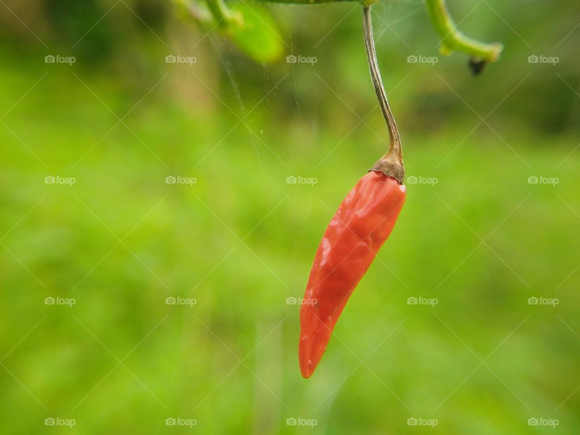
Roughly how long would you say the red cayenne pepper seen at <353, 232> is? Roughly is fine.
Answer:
6 cm.
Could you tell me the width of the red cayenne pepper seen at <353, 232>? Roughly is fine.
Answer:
1 cm.
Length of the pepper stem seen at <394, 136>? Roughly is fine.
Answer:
3 cm.
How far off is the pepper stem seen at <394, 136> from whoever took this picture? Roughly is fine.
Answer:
11 cm.
